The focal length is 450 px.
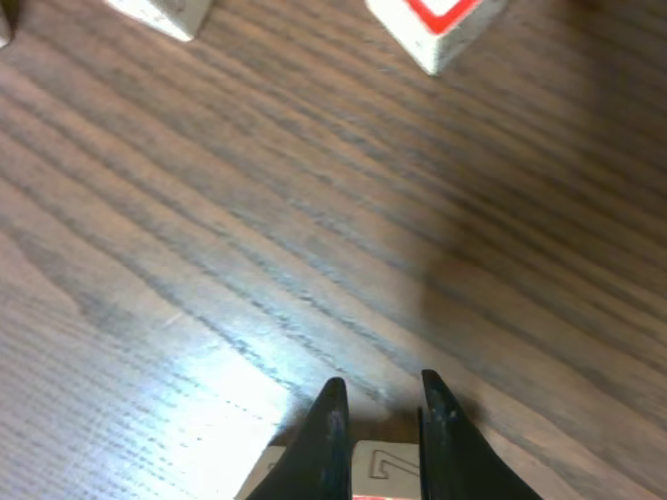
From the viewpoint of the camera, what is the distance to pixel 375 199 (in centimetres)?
14.0

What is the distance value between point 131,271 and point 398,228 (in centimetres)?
8.8

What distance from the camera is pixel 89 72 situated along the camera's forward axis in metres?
0.152

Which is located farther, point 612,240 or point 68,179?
point 68,179

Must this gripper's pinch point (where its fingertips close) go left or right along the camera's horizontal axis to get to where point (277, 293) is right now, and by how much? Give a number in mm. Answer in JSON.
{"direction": "left", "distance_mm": 25}

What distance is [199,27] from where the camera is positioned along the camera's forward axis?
145mm

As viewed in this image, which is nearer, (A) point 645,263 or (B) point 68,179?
(A) point 645,263

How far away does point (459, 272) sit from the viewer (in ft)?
0.451

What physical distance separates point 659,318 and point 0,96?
22.3 centimetres

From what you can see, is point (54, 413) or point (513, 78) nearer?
point (513, 78)

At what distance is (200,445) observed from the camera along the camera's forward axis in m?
0.153

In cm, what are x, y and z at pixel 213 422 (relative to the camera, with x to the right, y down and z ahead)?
(-3.9, 5.7, 15.2)

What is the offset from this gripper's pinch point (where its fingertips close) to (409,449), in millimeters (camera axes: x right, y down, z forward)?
(16, 28, 45)

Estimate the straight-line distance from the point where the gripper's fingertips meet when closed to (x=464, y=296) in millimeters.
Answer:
58

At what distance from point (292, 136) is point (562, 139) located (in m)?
0.083

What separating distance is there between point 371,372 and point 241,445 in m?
0.050

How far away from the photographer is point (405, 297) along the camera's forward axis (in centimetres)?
14.0

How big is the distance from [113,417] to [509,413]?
13.0cm

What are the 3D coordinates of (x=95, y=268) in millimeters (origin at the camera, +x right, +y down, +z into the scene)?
(-78, 6, 156)

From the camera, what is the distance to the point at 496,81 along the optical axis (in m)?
0.133

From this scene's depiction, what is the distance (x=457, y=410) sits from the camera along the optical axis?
0.073 m

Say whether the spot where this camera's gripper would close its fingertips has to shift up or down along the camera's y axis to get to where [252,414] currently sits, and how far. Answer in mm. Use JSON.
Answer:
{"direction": "down", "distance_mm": 19}

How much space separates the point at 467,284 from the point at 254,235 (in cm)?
6.9

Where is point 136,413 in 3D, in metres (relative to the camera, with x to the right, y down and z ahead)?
(-0.065, 0.054, 0.156)

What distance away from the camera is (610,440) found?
133 mm
